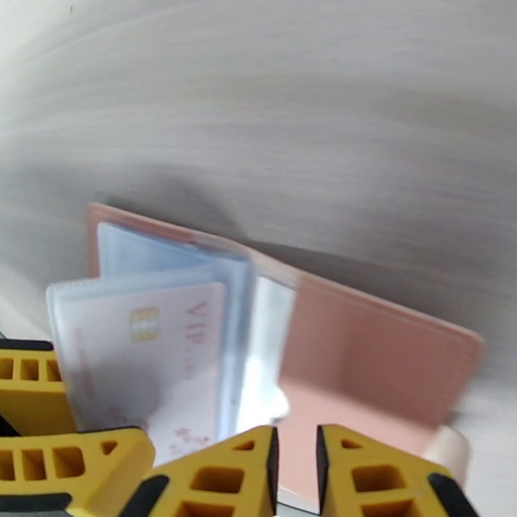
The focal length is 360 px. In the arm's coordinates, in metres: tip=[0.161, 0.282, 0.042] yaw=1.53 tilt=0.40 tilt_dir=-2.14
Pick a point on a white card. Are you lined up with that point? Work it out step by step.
White card: at (139, 354)
Where the gripper would land: (341, 383)
Gap right in the image ≈ -0.054 m
Gap up in the image ≈ 0.018 m
Image right, in the arm's axes = (cos(yaw), sin(yaw)) = (cos(1.53), sin(1.53)) = (0.041, 0.999)
Image up, in the arm's axes = (-sin(yaw), cos(yaw)) = (-0.999, 0.041)
Move = gap right * image right + gap up * image up = -0.054 * (0.041, 0.999) + 0.018 * (-0.999, 0.041) = (-0.020, -0.053) m
Target = tip + move = (0.161, 0.282) + (-0.020, -0.053) = (0.141, 0.229) m
Distance to move = sqrt((-0.020)^2 + (-0.053)^2) = 0.057 m
Lined up (within 0.02 m)? 0.057 >= 0.02, so no
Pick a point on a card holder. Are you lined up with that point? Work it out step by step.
Card holder: at (374, 366)
Where the gripper would land: (341, 383)
Gap right in the image ≈ 0.011 m
Gap up in the image ≈ 0.008 m
Image right, in the arm's axes = (cos(yaw), sin(yaw)) = (cos(1.53), sin(1.53)) = (0.041, 0.999)
Image up, in the arm's axes = (-sin(yaw), cos(yaw)) = (-0.999, 0.041)
Move = gap right * image right + gap up * image up = 0.011 * (0.041, 0.999) + 0.008 * (-0.999, 0.041) = (-0.008, 0.011) m
Target = tip + move = (0.161, 0.282) + (-0.008, 0.011) = (0.153, 0.293) m
Distance to move = sqrt((-0.008)^2 + 0.011^2) = 0.014 m
Lined up (within 0.02 m)? 0.014 < 0.02, so yes
